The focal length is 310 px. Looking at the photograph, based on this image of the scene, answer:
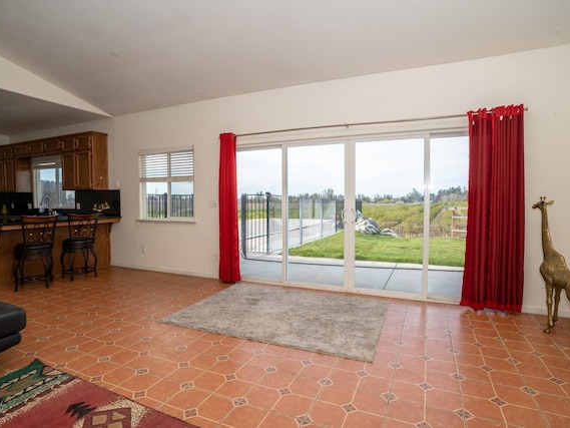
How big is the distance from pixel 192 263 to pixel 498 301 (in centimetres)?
435

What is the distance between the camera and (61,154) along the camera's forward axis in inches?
238

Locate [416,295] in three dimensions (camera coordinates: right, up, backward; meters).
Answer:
(1.67, -1.03, -3.94)

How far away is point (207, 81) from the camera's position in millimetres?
4463

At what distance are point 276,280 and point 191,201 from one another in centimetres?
201

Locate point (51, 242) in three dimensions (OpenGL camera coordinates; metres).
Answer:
(-3.55, -0.43, -4.69)

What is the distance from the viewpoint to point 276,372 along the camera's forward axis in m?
2.30

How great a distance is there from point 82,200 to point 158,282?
297 cm

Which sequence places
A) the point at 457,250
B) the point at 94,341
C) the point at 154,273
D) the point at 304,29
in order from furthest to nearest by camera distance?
the point at 154,273
the point at 457,250
the point at 304,29
the point at 94,341

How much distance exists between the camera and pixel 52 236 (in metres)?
4.72

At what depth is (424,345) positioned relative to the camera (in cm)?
271

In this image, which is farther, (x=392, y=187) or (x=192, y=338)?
(x=392, y=187)

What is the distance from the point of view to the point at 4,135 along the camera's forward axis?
7352 millimetres

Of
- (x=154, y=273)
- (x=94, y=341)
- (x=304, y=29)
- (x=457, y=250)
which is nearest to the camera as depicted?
(x=94, y=341)

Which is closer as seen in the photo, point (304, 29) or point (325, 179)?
point (304, 29)

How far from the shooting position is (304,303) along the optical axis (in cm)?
384

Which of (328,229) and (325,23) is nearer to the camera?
(325,23)

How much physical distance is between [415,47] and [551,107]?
156cm

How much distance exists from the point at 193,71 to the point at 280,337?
3606 millimetres

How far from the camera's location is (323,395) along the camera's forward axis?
79.3 inches

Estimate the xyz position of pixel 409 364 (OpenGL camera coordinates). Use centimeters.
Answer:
(96, -116, -239)

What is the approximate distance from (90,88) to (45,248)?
2.57 m

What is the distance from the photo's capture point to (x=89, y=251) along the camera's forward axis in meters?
5.66
